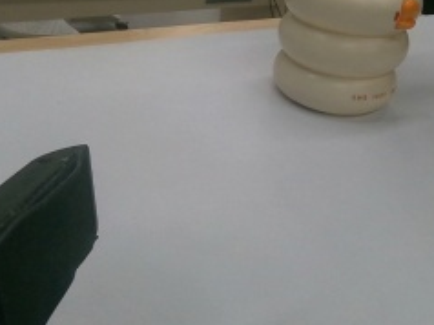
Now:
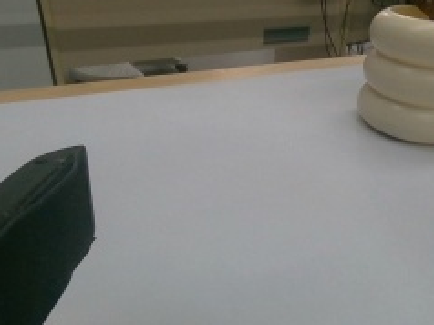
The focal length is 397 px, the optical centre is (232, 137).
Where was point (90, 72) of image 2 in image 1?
[17, 28]
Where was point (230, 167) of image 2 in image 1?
[123, 142]
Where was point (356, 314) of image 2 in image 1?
[232, 313]
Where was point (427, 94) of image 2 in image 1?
[340, 62]
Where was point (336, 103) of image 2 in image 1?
[255, 69]
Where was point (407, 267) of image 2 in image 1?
[298, 254]
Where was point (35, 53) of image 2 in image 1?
out of view
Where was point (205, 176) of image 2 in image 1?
[91, 153]
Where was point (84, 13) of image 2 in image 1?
out of view
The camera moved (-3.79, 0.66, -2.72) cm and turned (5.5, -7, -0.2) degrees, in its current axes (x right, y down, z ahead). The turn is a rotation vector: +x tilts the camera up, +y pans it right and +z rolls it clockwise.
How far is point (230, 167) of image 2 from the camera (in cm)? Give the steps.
Same point in image 1: (123, 142)
Lens distortion: small
With the camera's turn undone = (123, 142) rotated by (-5.5, 7, 0.2) degrees = (173, 179)
Shift in x = 173 - 230 = -57 px
Pixels from centre = 173 - 232 = -59 px
Depth = (focal length * move right - pixels from centre * move ahead) / shift = (397 * (-3.79) - (-59) * (-2.72)) / (-57) = (-1504.63 - 160.48) / (-57) = -1665.11 / (-57) = 29.2 cm
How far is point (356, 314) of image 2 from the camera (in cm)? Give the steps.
Same point in image 1: (232, 313)
Lens distortion: small
With the camera's turn undone = (232, 313) rotated by (-5.5, 7, 0.2) degrees = (281, 362)
Shift in x = 281 - 356 = -75 px
Pixels from centre = 281 - 232 = 49 px
Depth = (focal length * move right - pixels from centre * move ahead) / shift = (397 * (-3.79) - 49 * (-2.72)) / (-75) = (-1504.63 - (-133.28)) / (-75) = -1371.35 / (-75) = 18.3 cm
